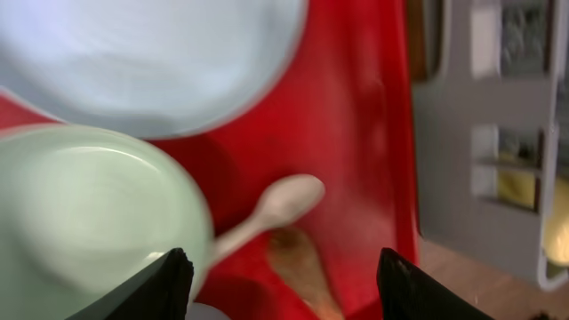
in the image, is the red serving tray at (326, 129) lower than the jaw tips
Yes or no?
No.

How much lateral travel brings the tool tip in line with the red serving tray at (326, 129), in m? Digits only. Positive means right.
0.033

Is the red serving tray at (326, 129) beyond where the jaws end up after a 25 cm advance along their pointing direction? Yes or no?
No.

